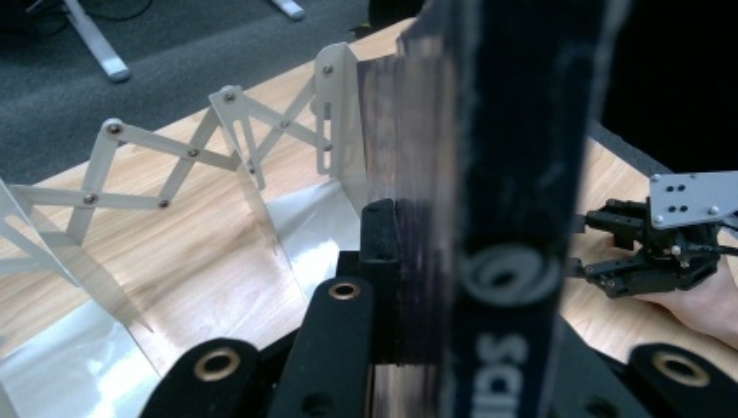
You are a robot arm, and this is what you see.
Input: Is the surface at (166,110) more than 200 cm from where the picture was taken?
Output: No
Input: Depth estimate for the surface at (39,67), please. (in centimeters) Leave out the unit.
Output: 128.0
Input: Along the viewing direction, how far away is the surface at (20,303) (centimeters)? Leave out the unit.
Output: 31.6
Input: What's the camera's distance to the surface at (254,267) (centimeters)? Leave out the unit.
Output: 35.9
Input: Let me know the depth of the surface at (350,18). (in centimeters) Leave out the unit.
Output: 167.6
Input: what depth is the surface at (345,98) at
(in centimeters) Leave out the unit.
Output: 32.3
